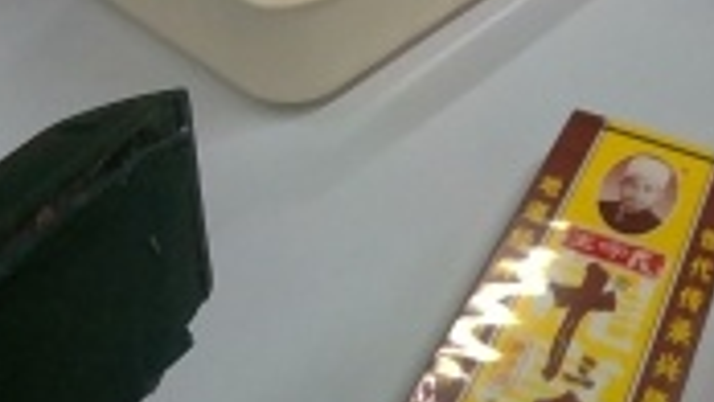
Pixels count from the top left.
The estimated depth of the point at <453, 170> from the camera is 29cm.
The estimated depth of the point at <223, 244> from the camera is 28cm.
The estimated depth of the point at <478, 149> from the camera is 30cm.
The estimated depth of the point at <568, 38> from the camera is 33cm.
The estimated depth of the point at <235, 137> from the camera is 31cm.
The estimated depth of the point at <535, 317> from the camera is 22cm.
The point at <437, 141> has a depth from the camera of 30cm.
